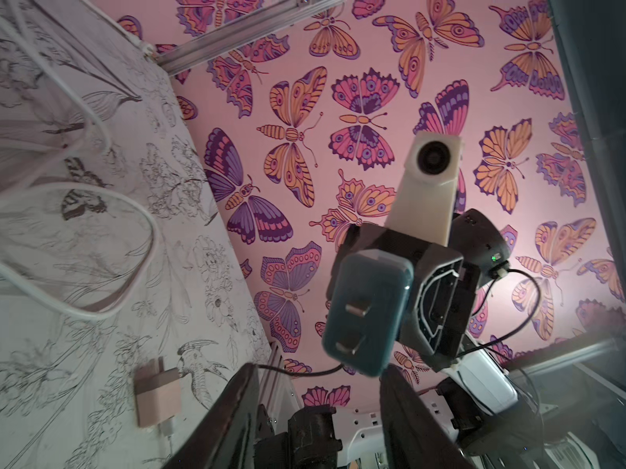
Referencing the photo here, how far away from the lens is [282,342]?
738mm

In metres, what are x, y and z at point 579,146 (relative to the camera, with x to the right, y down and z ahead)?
(0.661, -0.205, 0.625)

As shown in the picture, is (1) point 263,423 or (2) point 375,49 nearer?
(1) point 263,423

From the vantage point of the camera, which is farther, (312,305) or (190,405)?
(312,305)

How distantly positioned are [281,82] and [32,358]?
647 millimetres

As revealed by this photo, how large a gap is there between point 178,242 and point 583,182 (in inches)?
36.88

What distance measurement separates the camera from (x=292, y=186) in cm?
68.6

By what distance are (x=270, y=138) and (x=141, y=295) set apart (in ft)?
1.522

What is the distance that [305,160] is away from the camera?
2.217ft

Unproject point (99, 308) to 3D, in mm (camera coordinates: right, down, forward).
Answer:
(-223, 73, 285)

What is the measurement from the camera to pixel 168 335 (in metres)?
0.366

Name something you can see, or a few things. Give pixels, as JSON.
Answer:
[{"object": "teal charger adapter", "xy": [366, 313]}]

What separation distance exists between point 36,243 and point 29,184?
0.054 meters

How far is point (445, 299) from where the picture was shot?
0.528 feet

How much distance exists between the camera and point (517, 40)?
1.984ft

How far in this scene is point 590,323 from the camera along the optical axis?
2.220 ft

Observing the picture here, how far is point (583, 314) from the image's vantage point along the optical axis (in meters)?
0.675
